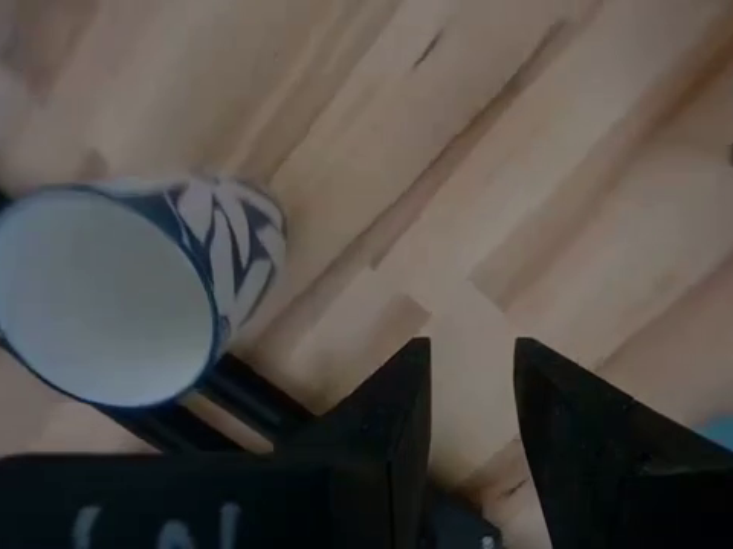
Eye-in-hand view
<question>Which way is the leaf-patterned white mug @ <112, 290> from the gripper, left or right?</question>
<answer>Left.</answer>
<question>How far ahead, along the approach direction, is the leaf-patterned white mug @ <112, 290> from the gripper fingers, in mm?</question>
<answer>About 59 mm.</answer>
